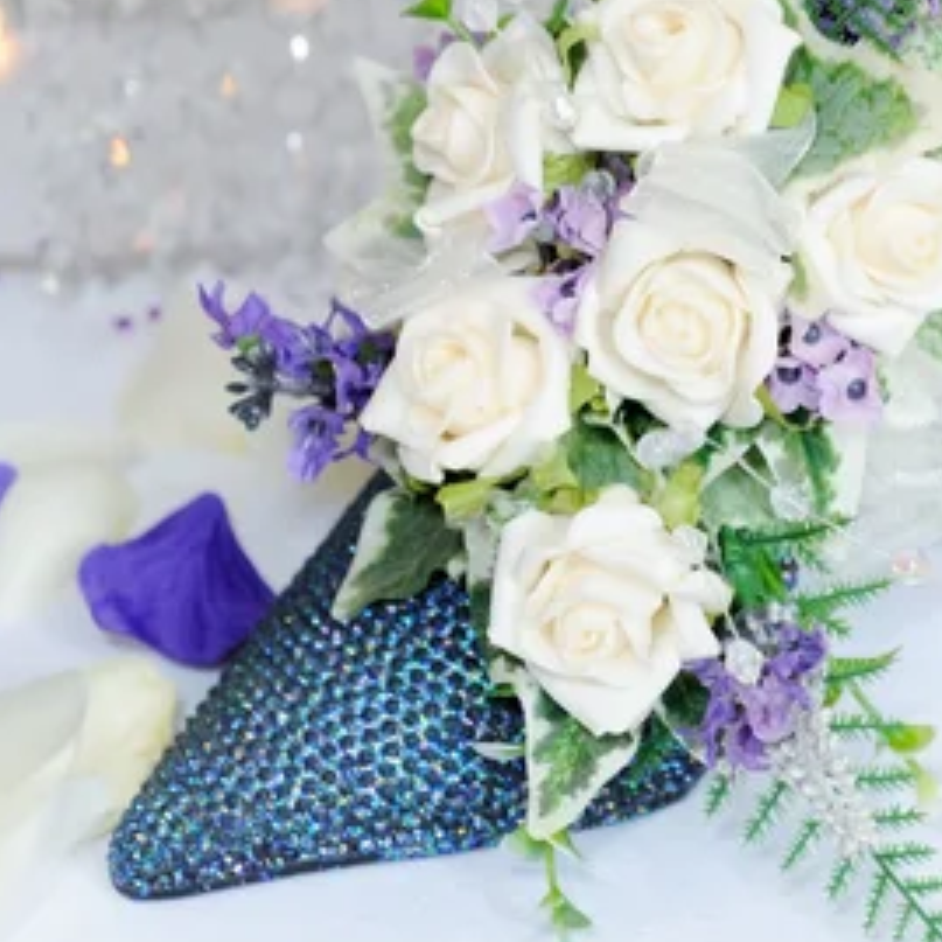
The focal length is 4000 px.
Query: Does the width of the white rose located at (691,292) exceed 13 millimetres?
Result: yes
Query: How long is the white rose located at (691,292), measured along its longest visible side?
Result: Approximately 48 millimetres.
